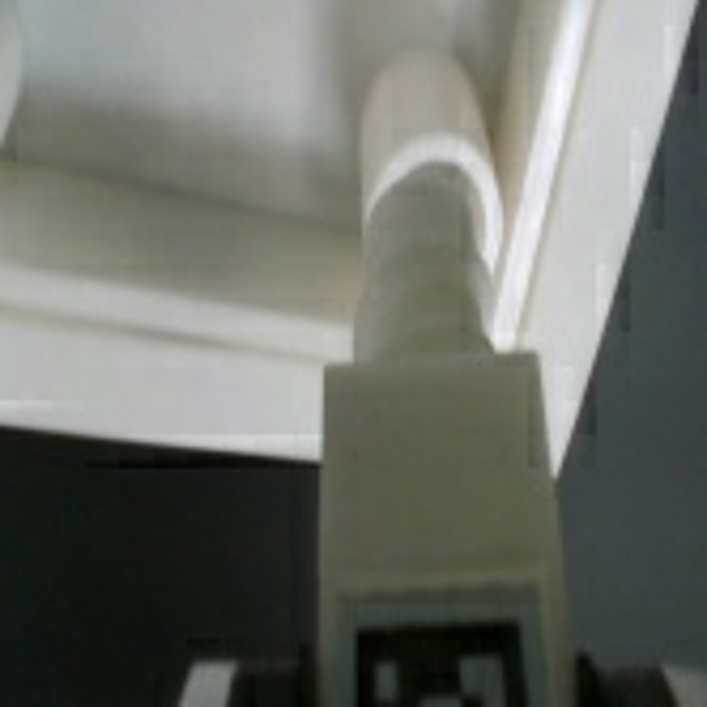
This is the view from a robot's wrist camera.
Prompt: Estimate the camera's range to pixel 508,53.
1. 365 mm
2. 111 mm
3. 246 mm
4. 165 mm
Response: 4. 165 mm

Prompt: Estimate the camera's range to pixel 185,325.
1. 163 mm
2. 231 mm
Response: 1. 163 mm

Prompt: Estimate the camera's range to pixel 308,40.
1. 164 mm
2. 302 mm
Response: 1. 164 mm

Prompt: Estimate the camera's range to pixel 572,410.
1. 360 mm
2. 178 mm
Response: 2. 178 mm

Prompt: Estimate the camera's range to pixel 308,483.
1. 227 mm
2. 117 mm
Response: 1. 227 mm

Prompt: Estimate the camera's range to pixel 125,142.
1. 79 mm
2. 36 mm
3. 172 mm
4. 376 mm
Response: 3. 172 mm

